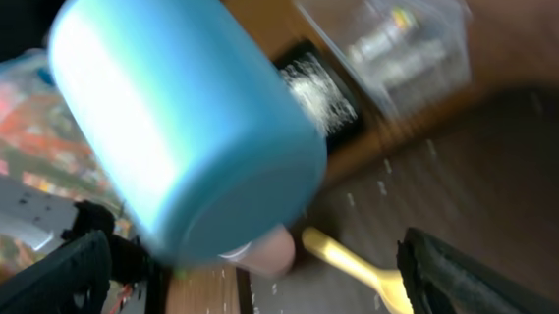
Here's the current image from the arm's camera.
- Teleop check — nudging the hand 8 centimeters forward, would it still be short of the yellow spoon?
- yes
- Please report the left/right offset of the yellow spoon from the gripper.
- right by 11.0 centimeters
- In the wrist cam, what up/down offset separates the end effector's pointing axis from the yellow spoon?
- down by 18.5 centimeters
